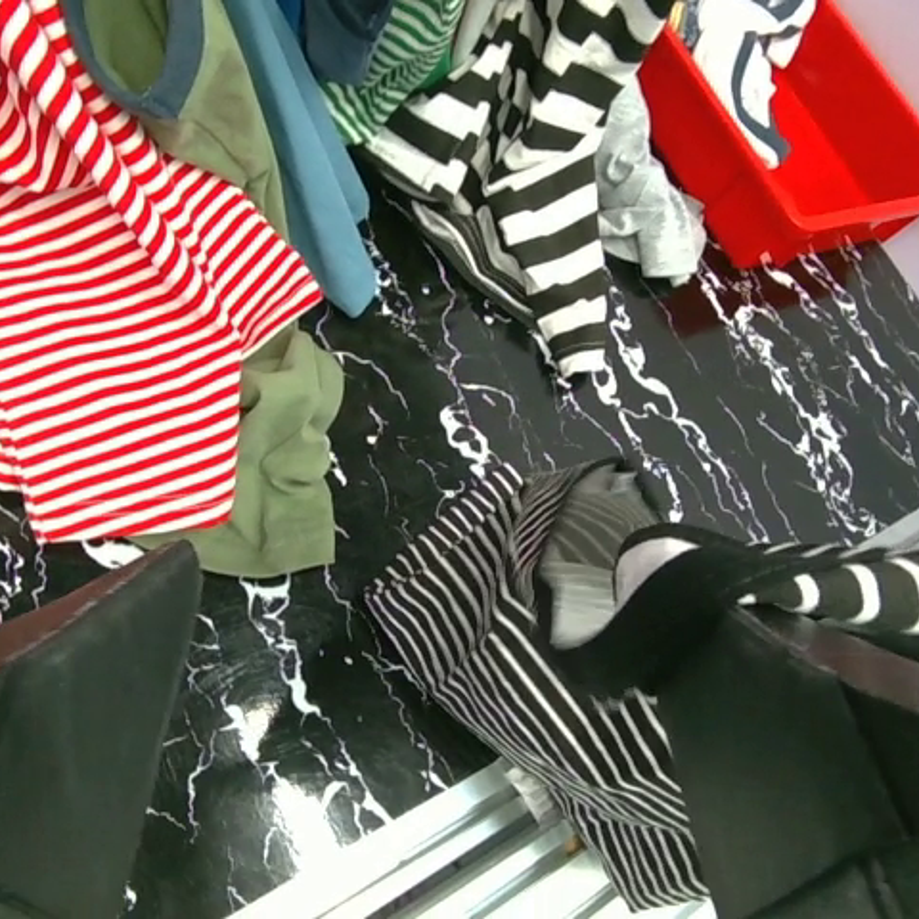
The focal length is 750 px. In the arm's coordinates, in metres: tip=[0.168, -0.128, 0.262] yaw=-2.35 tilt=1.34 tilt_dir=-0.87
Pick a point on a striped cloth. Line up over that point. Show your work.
Striped cloth: at (493, 148)
Where the gripper would land: (238, 718)
Offset right in the image ≈ 0.112 m
Offset up in the image ≈ 0.354 m
Image right, in the arm's axes = (cos(yaw), sin(yaw)) = (cos(-2.35), sin(-2.35)) = (-0.703, -0.711)
Image up, in the arm's axes = (-sin(yaw), cos(yaw)) = (0.711, -0.703)
Move = offset right × image right + offset up × image up = 0.112 × (-0.703, -0.711) + 0.354 × (0.711, -0.703) = (0.173, -0.328) m
New position = tip + move = (0.168, -0.128) + (0.173, -0.328) = (0.341, -0.456) m
Length of the move = √(0.173² + (-0.328)²) = 0.371 m
Lined up before moving (within 0.02 m)? 0.371 ≥ 0.02, so no
